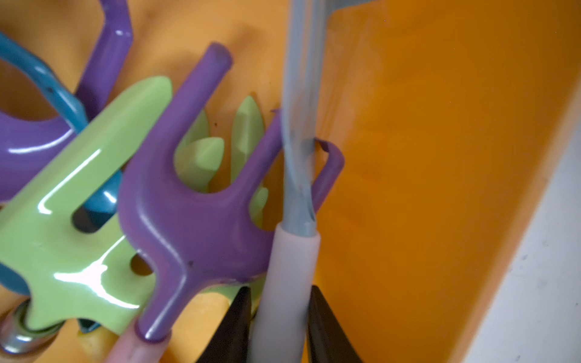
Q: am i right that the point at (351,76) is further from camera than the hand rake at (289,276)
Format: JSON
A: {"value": true}
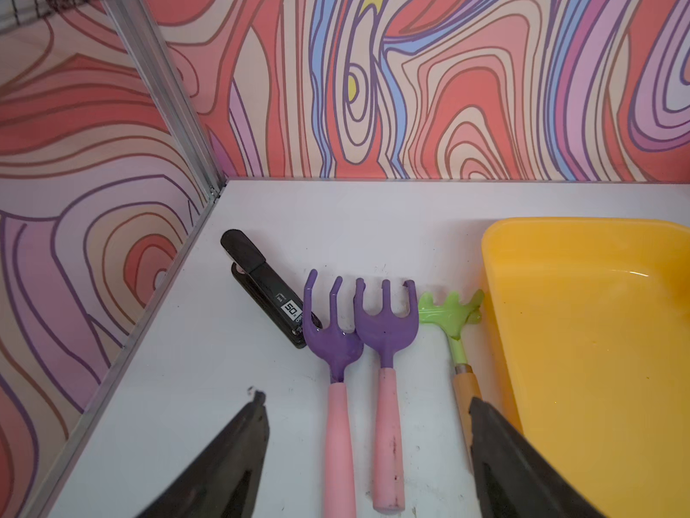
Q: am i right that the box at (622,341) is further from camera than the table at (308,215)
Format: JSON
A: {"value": false}
